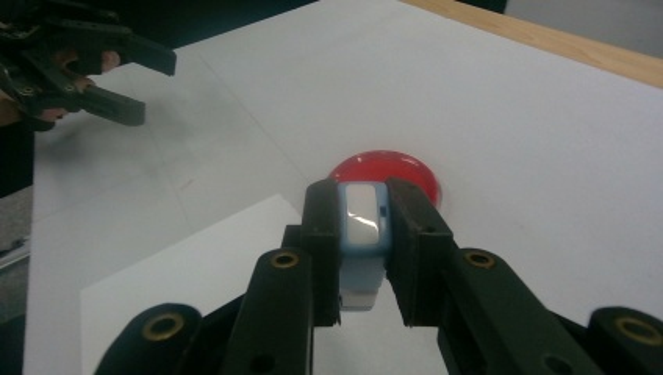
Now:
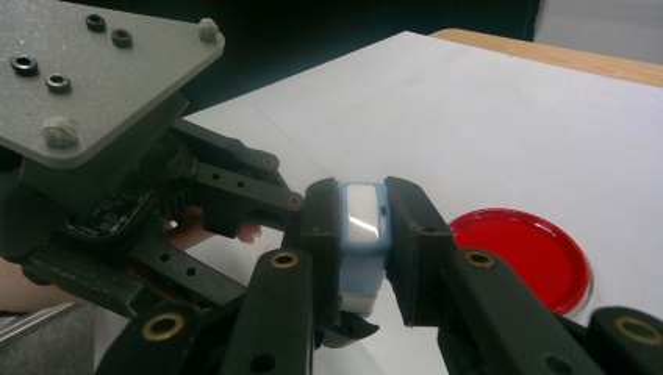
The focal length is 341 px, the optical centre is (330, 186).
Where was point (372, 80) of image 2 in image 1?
[315, 34]
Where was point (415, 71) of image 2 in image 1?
[355, 27]
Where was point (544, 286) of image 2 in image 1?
hidden
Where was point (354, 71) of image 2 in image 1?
[300, 24]
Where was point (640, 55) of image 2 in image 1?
[604, 27]
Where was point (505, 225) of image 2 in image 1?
[383, 164]
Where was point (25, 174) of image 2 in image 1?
out of view
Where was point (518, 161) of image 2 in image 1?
[418, 114]
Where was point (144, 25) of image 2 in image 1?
out of view
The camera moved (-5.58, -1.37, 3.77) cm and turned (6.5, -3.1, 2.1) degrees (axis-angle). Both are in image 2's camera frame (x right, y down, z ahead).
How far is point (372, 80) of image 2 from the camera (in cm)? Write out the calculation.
Match in image 1: (315, 34)
Lens distortion: small
With the camera's turn undone = (315, 34) rotated by (-6.5, 3.1, -2.1) degrees = (329, 79)
Parallax in x = 329 − 372 = -43 px
Pixels from centre = 329 − 330 = -1 px
Depth = (focal length × move right − pixels from centre × move ahead) / parallax = (341 × (-5.58) − (-1) × 3.77) / (-43) = (-1902.78 − (-3.77)) / (-43) = -1899.01 / (-43) = 44.2 cm
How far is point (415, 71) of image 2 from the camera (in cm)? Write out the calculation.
Match in image 1: (355, 27)
Lens distortion: small
With the camera's turn undone = (355, 27) rotated by (-6.5, 3.1, -2.1) degrees = (367, 70)
Parallax in x = 367 − 415 = -48 px
Pixels from centre = 367 − 330 = 37 px
Depth = (focal length × move right − pixels from centre × move ahead) / parallax = (341 × (-5.58) − 37 × 3.77) / (-48) = (-1902.78 − 139.49) / (-48) = -2042.27 / (-48) = 42.5 cm
